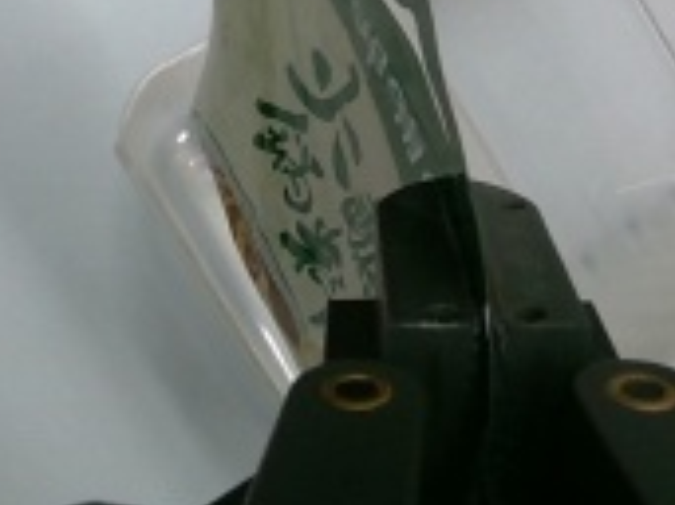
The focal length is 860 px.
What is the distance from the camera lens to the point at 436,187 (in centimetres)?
11.1

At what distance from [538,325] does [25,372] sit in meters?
0.228

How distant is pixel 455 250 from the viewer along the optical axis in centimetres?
9.6

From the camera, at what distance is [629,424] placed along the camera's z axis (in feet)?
0.219

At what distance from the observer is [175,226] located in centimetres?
28.3

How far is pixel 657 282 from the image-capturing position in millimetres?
315

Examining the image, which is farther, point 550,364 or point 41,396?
point 41,396

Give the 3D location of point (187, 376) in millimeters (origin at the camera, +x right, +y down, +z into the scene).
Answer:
(-49, 40, 287)

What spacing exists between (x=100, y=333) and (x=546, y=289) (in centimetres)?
21.9

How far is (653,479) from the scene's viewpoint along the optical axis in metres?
0.060

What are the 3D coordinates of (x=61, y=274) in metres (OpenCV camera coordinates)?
(-0.088, 0.006, 0.279)

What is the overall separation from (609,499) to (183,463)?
0.236 m

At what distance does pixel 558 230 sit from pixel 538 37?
7.6cm

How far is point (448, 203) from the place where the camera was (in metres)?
0.107

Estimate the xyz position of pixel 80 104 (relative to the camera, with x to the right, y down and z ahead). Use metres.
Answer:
(-0.084, -0.049, 0.285)

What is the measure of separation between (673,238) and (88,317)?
217 millimetres

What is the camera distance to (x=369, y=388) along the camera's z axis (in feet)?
0.242

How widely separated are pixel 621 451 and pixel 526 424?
16 mm

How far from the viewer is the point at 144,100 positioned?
24.9 centimetres

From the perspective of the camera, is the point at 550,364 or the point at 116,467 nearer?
the point at 550,364
